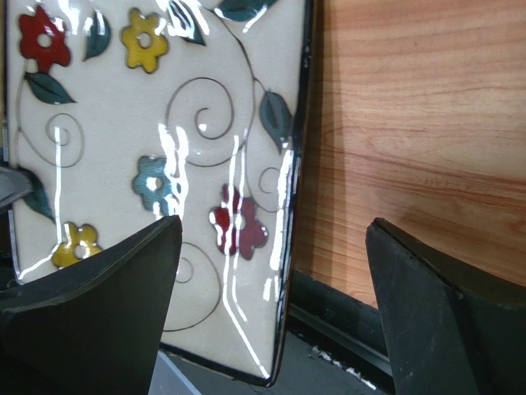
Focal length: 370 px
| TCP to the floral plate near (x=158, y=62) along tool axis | 10 cm |
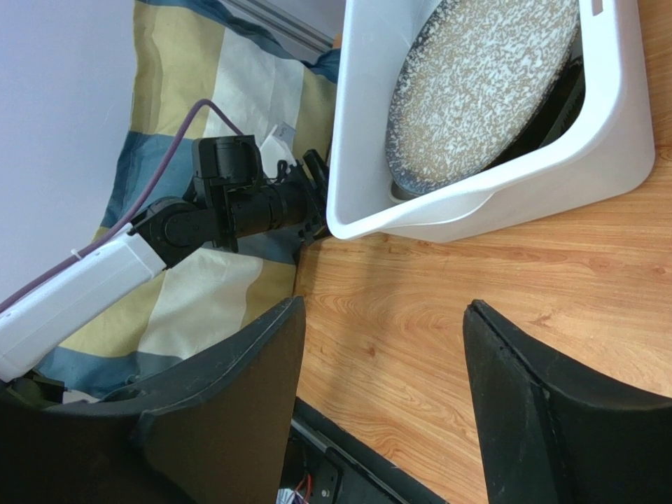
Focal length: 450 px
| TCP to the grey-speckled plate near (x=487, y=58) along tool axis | 34 cm |
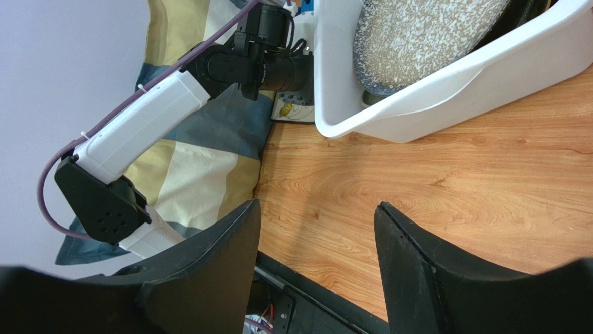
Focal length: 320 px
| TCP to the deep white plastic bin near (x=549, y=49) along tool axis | 18 cm |
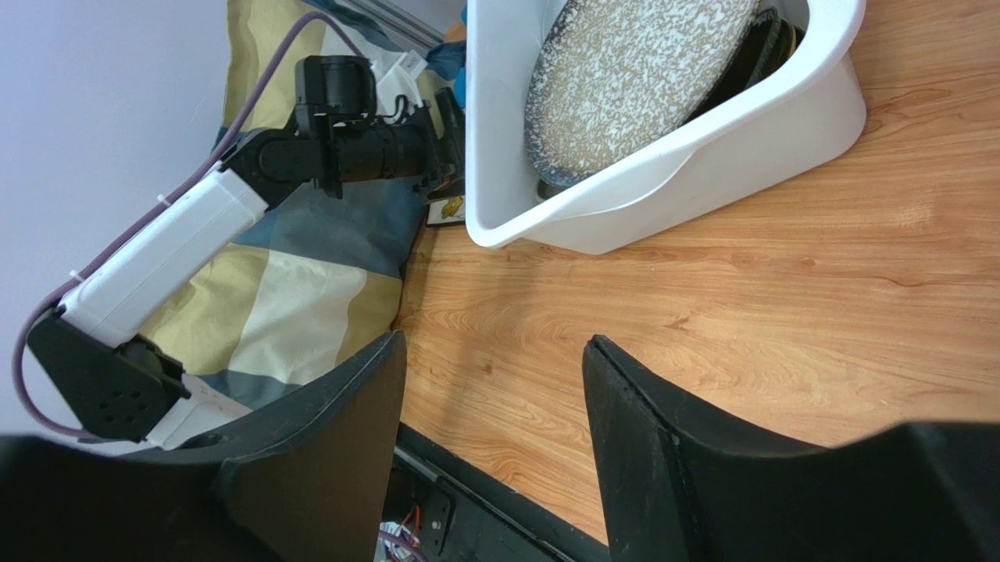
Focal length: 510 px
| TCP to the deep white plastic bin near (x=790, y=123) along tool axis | 19 cm |
